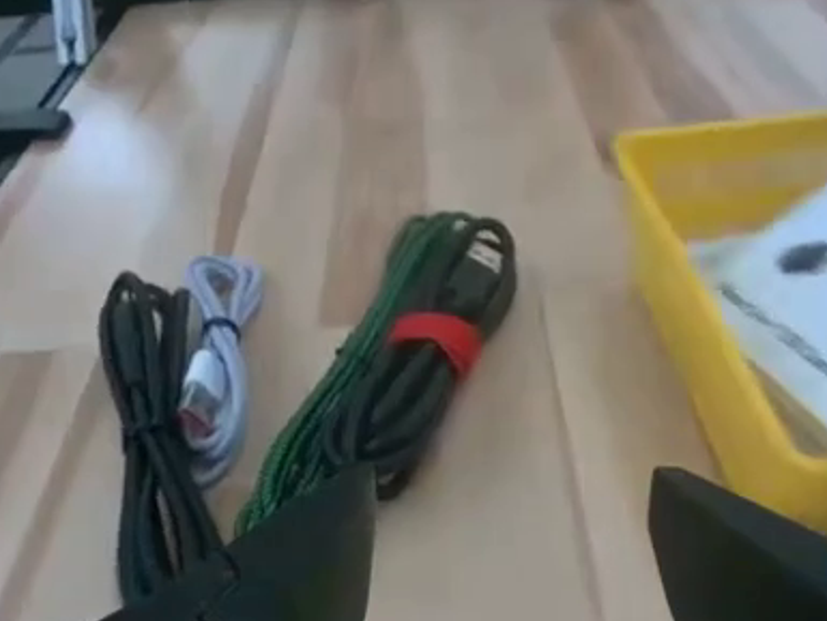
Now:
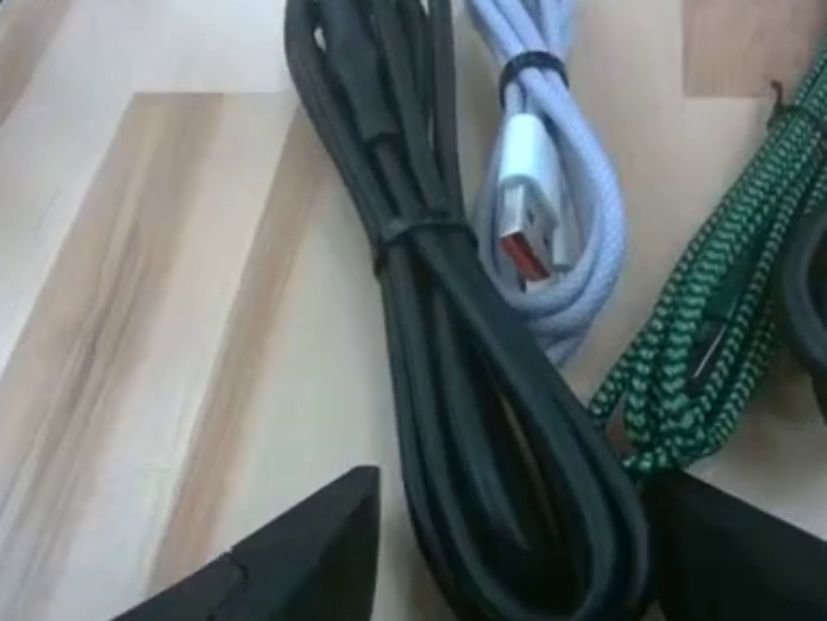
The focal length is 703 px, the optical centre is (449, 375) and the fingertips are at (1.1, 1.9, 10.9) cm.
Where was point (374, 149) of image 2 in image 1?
[131, 389]
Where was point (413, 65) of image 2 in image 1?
[155, 346]
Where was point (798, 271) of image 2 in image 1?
[332, 421]
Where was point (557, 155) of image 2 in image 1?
[223, 369]
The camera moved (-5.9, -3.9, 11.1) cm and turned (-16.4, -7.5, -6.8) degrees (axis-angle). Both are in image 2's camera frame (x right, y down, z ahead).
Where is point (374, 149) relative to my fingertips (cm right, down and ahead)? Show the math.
Same point in image 1: (131, 389)
Lens distortion: small
Without the rotation = (131, 389) rotated by (16.4, 7.5, 6.8) degrees = (238, 155)
Shift in x = 238 - 374 = -136 px
Pixels from centre = 238 - 449 = -211 px
Depth = (focal length * move right - pixels from centre * move ahead) / shift = (703 * (-5.9) - (-211) * 11.1) / (-136) = (-4147.7 - (-2342.1)) / (-136) = -1805.6 / (-136) = 13.3 cm
Right of the camera = (x - centre x) * depth / focal length = (374 - 449) * 13.3 / 703 = -1.4 cm
Down from the camera = (y - centre y) * depth / focal length = (149 - 375) * 13.3 / 703 = -4.3 cm
Offset = (right, down, depth) - fingertips = (-1.4, -4.3, 13.3) - (1.1, 1.9, 10.9) = (-2.5, -6.2, 2.4) cm
If I closed now, would that point be between the fingertips? no
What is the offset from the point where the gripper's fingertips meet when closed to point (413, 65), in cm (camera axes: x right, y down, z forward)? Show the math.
Same point in image 1: (155, 346)
Lens distortion: small
Without the rotation = (155, 346) rotated by (16.4, 7.5, 6.8) degrees = (262, 112)
Shift in x = 262 - 413 = -151 px
Pixels from centre = 262 - 449 = -187 px
Depth = (focal length * move right - pixels from centre * move ahead) / shift = (703 * (-5.9) - (-187) * 11.1) / (-151) = (-4147.7 - (-2075.7)) / (-151) = -2072 / (-151) = 13.7 cm
Right of the camera = (x - centre x) * depth / focal length = (413 - 449) * 13.7 / 703 = -0.7 cm
Down from the camera = (y - centre y) * depth / focal length = (65 - 375) * 13.7 / 703 = -6.0 cm
Offset = (right, down, depth) - fingertips = (-0.7, -6.0, 13.7) - (1.1, 1.9, 10.9) = (-1.8, -7.9, 2.8) cm
If I closed now, would that point be between the fingertips? no
